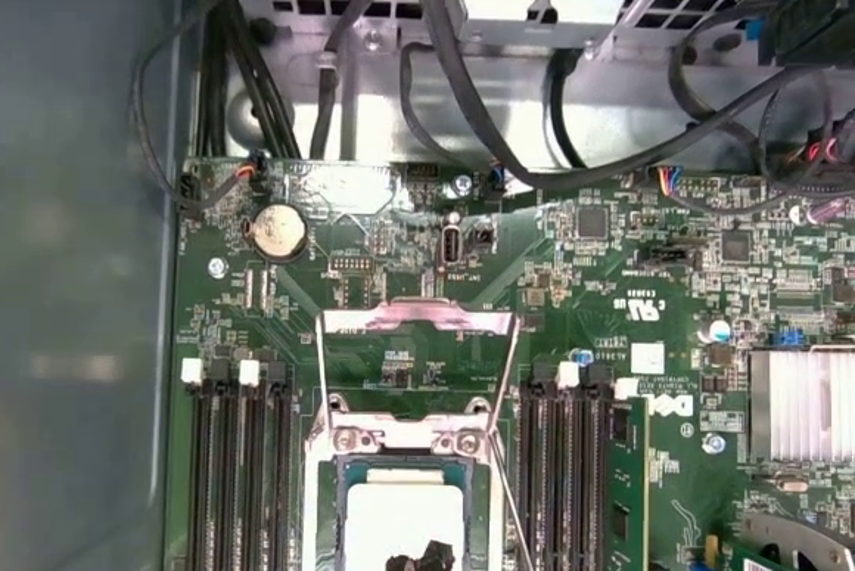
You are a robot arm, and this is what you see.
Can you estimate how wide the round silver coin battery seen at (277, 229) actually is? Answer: around 0.9 inches
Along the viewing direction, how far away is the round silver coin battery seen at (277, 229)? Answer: around 8.8 inches
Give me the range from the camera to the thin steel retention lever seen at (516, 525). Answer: around 8.7 inches
